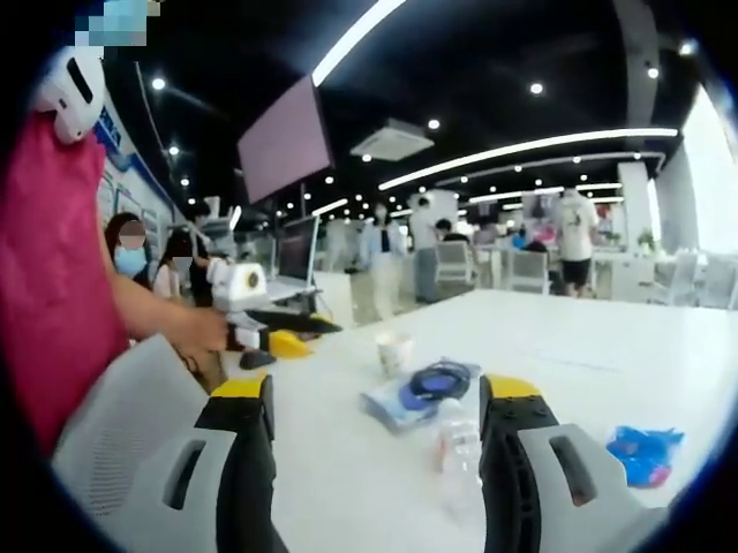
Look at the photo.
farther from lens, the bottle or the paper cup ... the paper cup
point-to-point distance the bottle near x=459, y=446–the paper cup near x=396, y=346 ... 24.9 cm
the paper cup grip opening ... 6.2 cm
